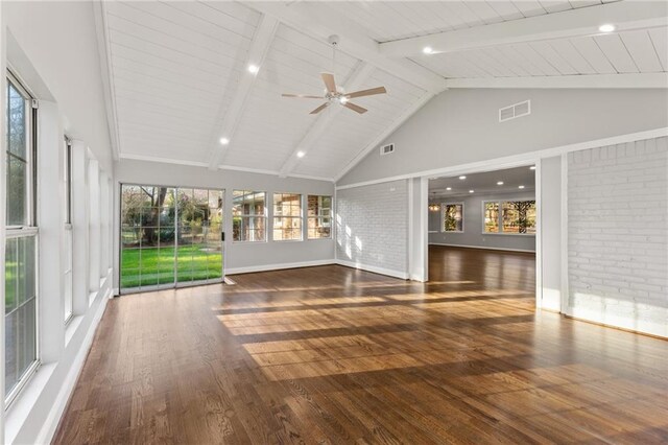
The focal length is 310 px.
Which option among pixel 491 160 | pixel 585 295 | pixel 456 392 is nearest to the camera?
pixel 456 392

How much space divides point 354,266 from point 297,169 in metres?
3.03

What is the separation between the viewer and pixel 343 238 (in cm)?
884

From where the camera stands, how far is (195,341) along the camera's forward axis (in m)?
3.45

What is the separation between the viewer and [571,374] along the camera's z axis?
269 cm

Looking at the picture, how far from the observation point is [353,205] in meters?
8.47

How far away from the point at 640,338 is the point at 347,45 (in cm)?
512

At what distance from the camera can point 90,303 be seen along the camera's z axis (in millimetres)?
3500

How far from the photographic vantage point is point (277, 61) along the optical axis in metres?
4.59

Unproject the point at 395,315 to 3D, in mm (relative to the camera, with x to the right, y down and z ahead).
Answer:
(868, 1329, 4359)

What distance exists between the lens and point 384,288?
604 cm

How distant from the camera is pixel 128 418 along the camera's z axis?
6.96 feet

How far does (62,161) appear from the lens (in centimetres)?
214

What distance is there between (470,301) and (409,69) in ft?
13.1

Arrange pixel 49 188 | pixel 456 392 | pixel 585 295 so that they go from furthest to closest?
pixel 585 295, pixel 456 392, pixel 49 188

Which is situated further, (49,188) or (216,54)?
(216,54)

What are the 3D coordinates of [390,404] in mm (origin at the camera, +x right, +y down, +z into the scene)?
(420, 1346, 2266)

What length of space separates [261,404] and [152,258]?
488 cm

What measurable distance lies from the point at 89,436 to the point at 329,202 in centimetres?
760

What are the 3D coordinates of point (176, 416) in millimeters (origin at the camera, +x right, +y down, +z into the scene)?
(-1094, 1349, 2135)

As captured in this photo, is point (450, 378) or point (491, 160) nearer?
point (450, 378)

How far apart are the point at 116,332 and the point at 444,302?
15.3 feet

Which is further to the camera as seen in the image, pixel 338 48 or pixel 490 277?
pixel 490 277
